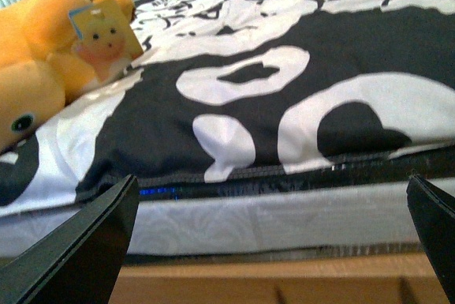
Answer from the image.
Q: In gripper-forward terms, how far away is the plush toy at x=41, y=74 from the tips? (Unit: centimeters) A rough figure will do. Number only.
A: 20
Q: The plush toy at x=41, y=74, relative to the gripper: left side or right side?
A: left
